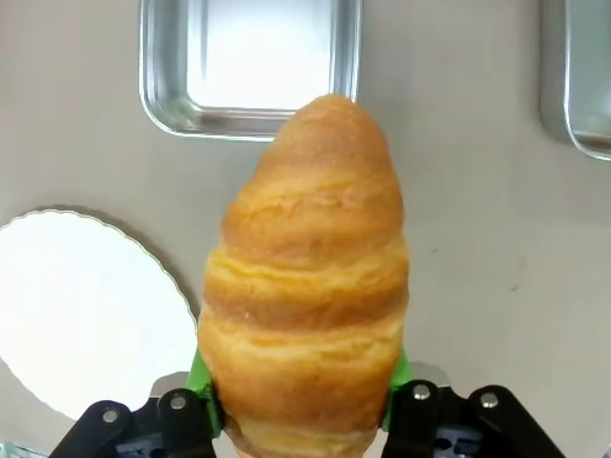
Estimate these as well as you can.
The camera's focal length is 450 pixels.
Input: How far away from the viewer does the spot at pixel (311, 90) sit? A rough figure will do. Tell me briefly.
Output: About 292 mm.
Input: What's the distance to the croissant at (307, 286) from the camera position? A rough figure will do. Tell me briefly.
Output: 106 mm or so.
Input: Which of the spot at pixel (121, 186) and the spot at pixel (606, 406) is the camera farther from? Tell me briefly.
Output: It would be the spot at pixel (606, 406).
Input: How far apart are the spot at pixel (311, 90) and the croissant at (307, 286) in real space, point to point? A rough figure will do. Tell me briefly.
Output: About 215 mm apart.
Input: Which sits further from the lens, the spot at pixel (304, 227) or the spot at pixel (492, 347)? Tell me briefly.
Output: I'd go with the spot at pixel (492, 347).
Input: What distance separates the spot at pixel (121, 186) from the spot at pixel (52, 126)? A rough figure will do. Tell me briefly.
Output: Around 77 mm.
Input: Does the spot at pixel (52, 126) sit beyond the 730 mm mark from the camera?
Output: Nope.
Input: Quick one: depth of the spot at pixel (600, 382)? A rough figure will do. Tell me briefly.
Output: It's about 369 mm away.
